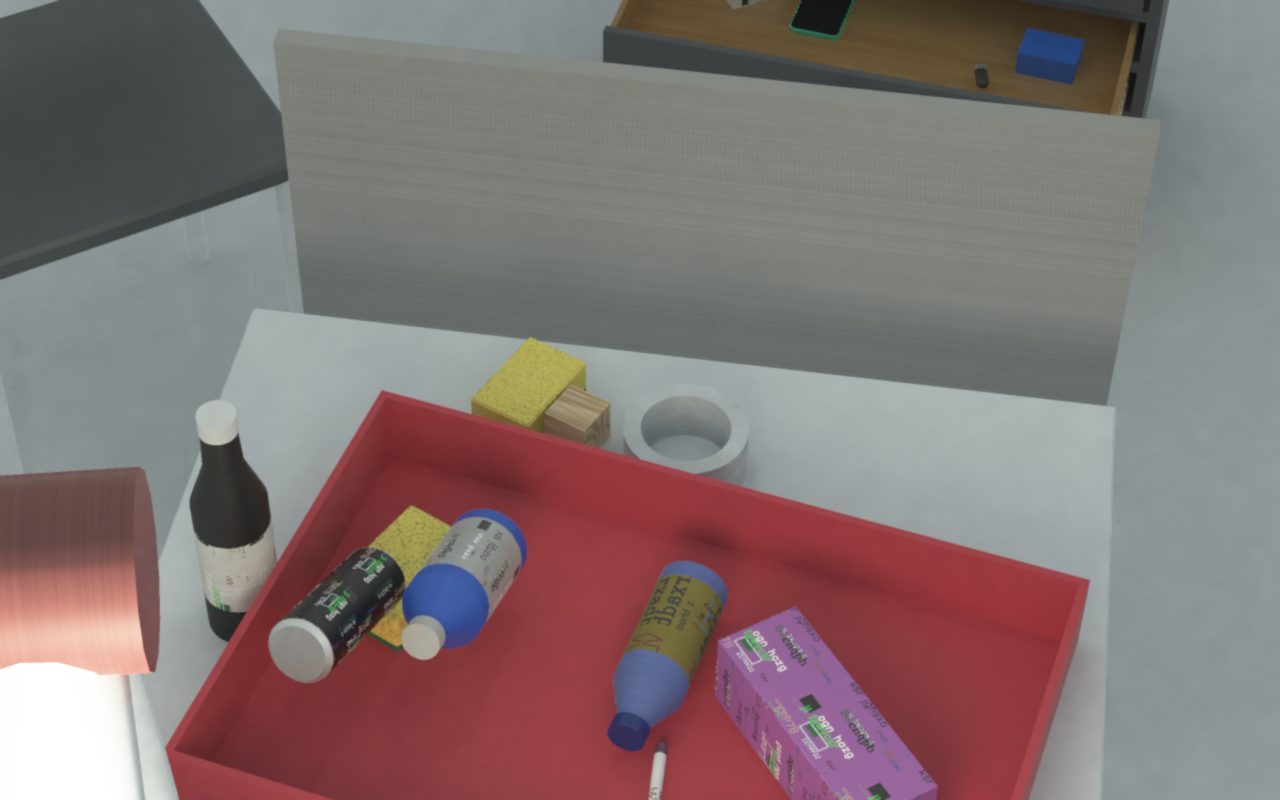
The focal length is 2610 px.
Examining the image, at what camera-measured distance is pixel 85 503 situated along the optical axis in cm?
118.7

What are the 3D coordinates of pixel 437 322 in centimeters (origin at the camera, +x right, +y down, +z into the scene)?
(-19.9, -7.6, 256.7)

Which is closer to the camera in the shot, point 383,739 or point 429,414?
point 383,739

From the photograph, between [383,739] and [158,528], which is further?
[158,528]

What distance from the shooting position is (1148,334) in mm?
3431

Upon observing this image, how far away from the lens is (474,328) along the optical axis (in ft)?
8.414

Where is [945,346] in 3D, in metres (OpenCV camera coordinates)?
(0.291, -0.051, 2.485)

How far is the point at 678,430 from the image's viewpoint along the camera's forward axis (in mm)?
2234

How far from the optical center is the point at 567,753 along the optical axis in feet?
6.550

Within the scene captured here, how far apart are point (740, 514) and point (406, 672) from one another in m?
0.297

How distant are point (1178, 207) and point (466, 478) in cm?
170.3

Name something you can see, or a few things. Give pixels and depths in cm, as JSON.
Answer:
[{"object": "can", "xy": [337, 615], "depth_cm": 193.7}]

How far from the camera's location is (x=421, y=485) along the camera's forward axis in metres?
2.190

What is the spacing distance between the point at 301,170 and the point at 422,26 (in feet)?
4.816

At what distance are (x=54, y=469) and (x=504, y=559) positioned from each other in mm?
1375

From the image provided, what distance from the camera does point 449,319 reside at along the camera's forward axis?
2.561m

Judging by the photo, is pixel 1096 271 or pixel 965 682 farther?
pixel 1096 271

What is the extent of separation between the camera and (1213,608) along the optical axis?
310.2 centimetres
